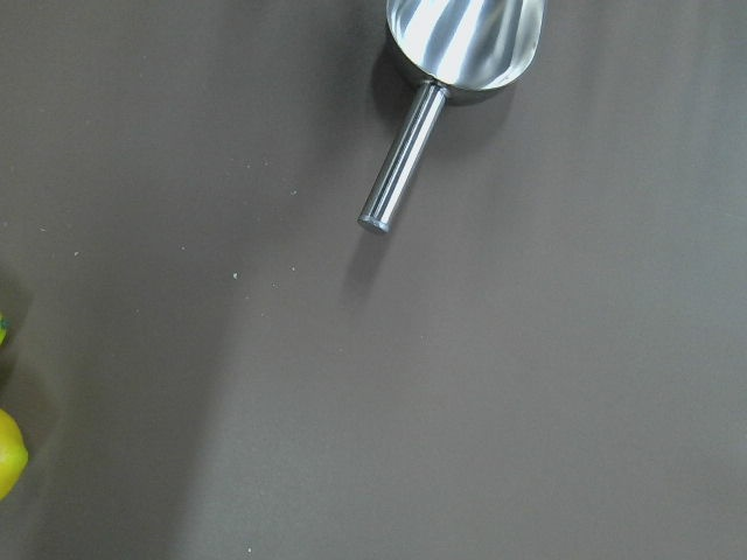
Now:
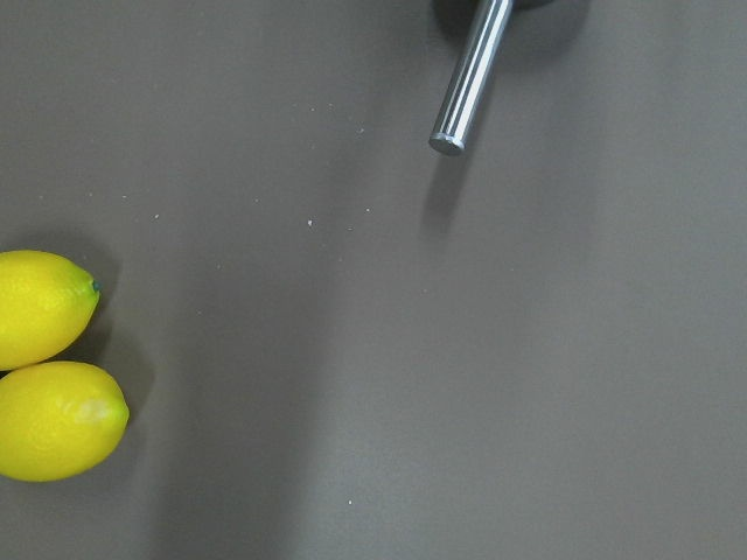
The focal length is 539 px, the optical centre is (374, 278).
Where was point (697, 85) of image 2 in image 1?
[593, 190]
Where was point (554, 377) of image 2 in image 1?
[450, 438]
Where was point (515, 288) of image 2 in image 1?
[422, 355]
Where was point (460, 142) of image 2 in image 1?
[385, 226]
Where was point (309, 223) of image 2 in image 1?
[234, 276]
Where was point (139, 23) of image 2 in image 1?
[77, 57]
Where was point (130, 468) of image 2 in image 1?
[21, 509]
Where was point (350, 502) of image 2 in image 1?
[249, 549]
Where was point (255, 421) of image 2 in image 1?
[160, 467]
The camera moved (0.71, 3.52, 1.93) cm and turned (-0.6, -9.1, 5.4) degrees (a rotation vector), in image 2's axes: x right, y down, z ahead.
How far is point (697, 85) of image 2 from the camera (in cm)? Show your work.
In image 1: (593, 190)
Lens distortion: small
Corrected for the turn = (593, 190) rotated by (0.6, 9.1, -5.4) degrees = (690, 151)
Shift in y = 151 - 85 = 66 px
Pixels from centre = 151 - 278 = -127 px
Depth = (focal length · move down - pixels from centre · move ahead) / shift = (539 · 3.52 - (-127) · 1.93) / 66 = (1897.28 - (-245.11)) / 66 = 2142.39 / 66 = 32.5 cm
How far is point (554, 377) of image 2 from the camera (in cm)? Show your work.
In image 1: (450, 438)
Lens distortion: small
Corrected for the turn = (450, 438) rotated by (0.6, 9.1, -5.4) degrees = (555, 426)
Shift in y = 426 - 377 = 49 px
Pixels from centre = 426 - 278 = 148 px
Depth = (focal length · move down - pixels from centre · move ahead) / shift = (539 · 3.52 - 148 · 1.93) / 49 = (1897.28 - 285.64) / 49 = 1611.64 / 49 = 32.9 cm
